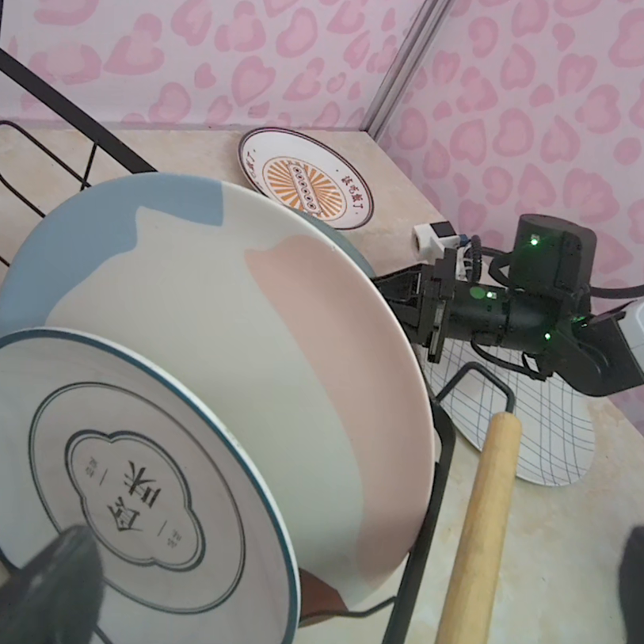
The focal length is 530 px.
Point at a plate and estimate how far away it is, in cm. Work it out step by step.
Location: (298, 172)
Endpoints: (239, 143), (373, 208)
Apparent span = √((373 - 239)² + (208 - 143)²) = 149 px
Real span ≈ 20.1 cm
Distance = focal length · real span / apparent span = 530 · 20.1 / 149 = 71.5 cm
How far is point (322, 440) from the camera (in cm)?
26.6
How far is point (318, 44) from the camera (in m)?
0.802
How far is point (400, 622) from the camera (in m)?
0.238
